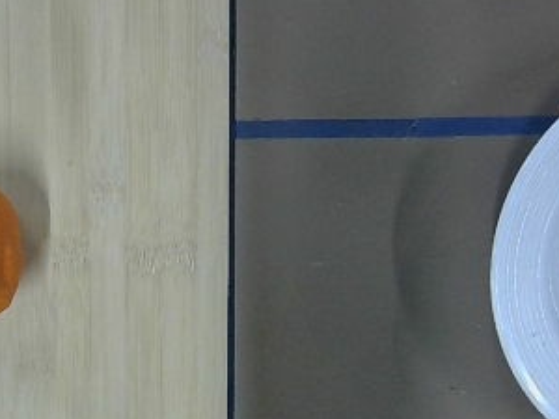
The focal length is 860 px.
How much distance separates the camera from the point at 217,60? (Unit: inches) Approximately 17.6in
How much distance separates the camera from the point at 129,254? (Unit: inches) Approximately 17.9in
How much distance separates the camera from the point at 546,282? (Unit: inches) Approximately 18.3in
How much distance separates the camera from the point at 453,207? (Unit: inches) Approximately 18.9in
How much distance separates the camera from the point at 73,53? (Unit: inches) Approximately 17.3in
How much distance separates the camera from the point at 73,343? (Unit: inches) Approximately 18.0in
